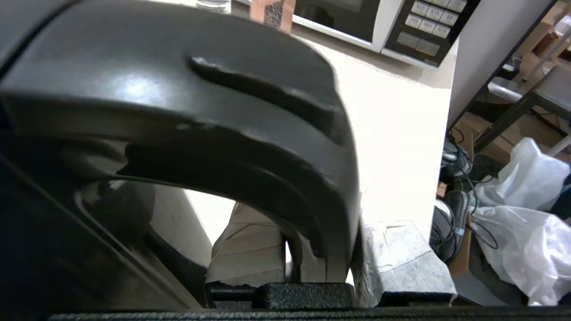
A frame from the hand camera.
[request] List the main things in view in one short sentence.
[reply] A glossy black curved object, tape-wrapped gripper fingers, a microwave, a white countertop, white plastic bags and dark cables are in view.
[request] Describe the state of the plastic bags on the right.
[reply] crumpled
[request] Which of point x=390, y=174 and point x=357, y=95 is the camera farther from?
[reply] point x=357, y=95
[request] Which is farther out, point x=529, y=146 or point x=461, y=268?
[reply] point x=529, y=146
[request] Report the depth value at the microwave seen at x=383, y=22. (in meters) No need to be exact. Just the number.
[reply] 0.46
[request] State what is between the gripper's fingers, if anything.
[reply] a glossy black curved handle
